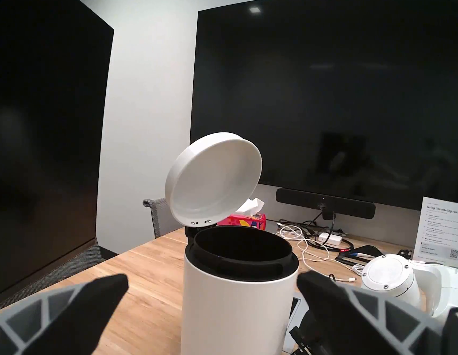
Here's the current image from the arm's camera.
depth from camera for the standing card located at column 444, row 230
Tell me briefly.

Maybe 97.8 cm.

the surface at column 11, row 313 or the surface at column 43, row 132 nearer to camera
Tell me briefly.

The surface at column 11, row 313 is closer.

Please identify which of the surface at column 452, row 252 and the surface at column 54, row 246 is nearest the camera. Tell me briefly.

The surface at column 54, row 246, it seems.

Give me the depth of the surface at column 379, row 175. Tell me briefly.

I'd estimate 113.4 cm.

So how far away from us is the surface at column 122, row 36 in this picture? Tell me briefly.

Close to 196.3 cm.

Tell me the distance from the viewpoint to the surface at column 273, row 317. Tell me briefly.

I'd say 32.3 cm.

